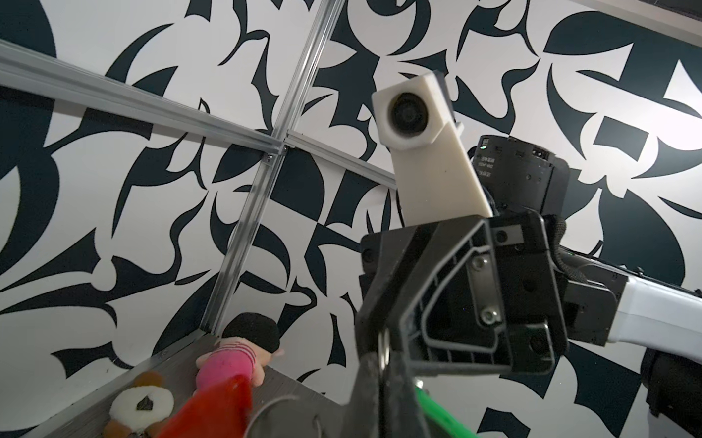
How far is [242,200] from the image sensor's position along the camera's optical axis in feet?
2.533

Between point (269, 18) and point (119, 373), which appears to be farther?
point (119, 373)

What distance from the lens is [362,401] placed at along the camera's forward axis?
78 millimetres

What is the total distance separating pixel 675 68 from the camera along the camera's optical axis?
0.609m

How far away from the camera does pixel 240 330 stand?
702mm

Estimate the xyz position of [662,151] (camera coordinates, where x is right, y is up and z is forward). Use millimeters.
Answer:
(649, 130, 626)

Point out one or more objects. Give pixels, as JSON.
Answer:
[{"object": "keyring", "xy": [143, 406]}]

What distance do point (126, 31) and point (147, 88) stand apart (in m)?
0.070

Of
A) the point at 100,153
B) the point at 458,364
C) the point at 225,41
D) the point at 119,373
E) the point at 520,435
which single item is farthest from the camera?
the point at 520,435

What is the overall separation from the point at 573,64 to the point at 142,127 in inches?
31.59

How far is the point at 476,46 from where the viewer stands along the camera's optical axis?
689mm

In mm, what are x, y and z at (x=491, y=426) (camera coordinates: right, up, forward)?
(307, -417, 737)

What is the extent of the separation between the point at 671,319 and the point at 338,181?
60.6 cm

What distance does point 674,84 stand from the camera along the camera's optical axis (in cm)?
61.2

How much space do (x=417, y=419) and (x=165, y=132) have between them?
1.733ft

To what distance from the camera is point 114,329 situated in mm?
575

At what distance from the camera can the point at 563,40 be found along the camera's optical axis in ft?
2.134

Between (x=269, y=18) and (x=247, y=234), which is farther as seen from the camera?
(x=247, y=234)
